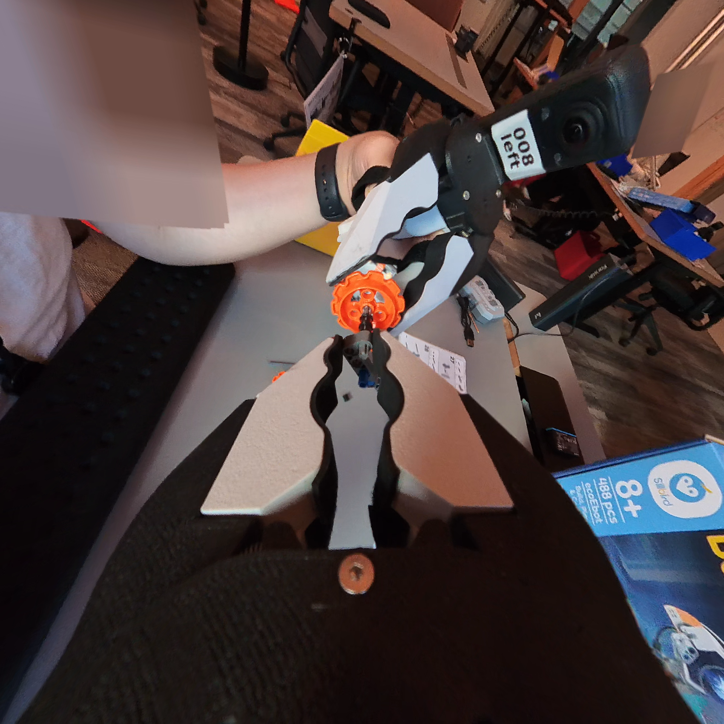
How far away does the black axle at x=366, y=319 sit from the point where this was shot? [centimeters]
Around 15.7 centimeters.

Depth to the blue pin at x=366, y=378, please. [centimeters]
Around 15.8 centimeters.

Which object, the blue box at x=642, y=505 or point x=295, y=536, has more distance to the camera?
The blue box at x=642, y=505.

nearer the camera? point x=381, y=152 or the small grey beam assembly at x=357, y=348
The small grey beam assembly at x=357, y=348.

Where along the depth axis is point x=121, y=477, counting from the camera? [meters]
Around 0.251 meters.

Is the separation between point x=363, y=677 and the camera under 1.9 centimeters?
No.

